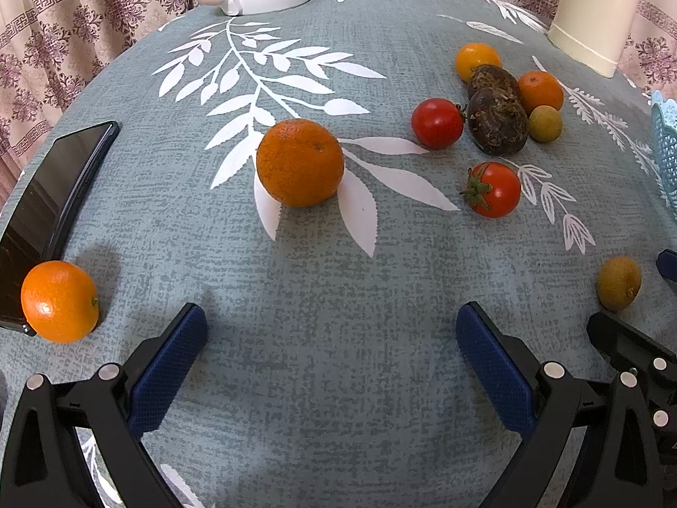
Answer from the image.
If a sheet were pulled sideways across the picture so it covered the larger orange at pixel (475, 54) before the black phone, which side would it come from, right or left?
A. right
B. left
A

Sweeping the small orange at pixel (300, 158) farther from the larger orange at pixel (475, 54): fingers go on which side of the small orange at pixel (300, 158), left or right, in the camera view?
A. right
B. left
A

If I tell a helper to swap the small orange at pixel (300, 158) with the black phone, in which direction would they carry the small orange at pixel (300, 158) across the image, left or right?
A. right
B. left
B

